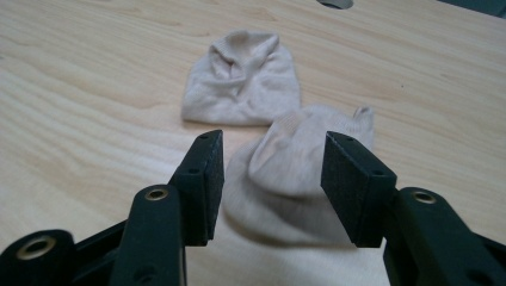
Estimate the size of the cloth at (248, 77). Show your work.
Physical size ≈ 8.3 cm
Opposite edges: (189, 77), (295, 77)
Apparent size = 295 - 189 = 106 px
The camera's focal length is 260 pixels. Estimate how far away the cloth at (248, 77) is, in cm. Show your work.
Depth = focal length * physical size / apparent size = 260 * 8.3 / 106 = 20.4 cm
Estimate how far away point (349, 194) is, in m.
0.082
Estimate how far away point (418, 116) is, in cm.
21.0
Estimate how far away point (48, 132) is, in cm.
16.8
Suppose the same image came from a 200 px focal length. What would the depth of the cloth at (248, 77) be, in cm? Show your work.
Depth = focal length * physical size / apparent size = 200 * 8.3 / 106 = 15.7 cm
